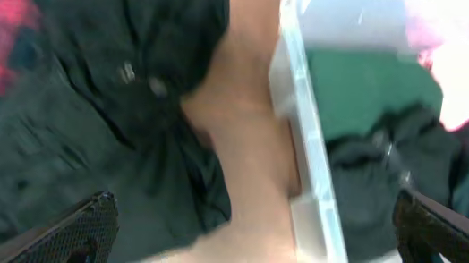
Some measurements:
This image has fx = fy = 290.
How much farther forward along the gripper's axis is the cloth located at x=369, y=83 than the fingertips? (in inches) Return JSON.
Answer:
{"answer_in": 8.8}
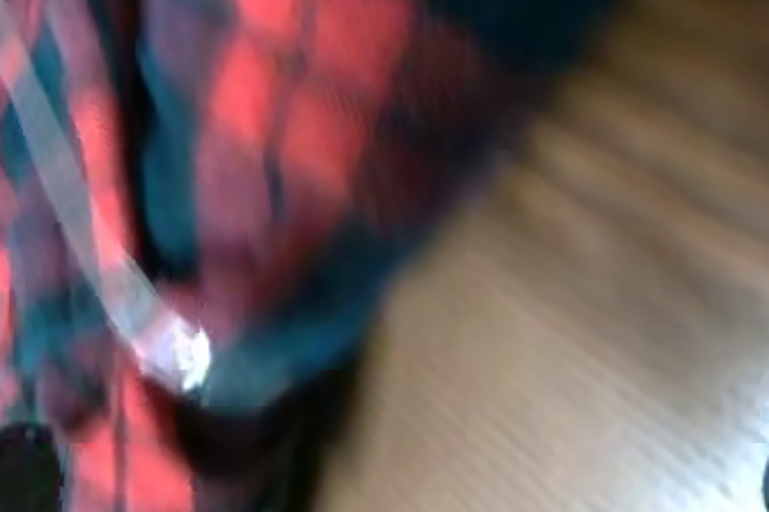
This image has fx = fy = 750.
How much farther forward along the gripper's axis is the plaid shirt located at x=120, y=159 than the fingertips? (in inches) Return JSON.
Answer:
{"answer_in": 1.8}
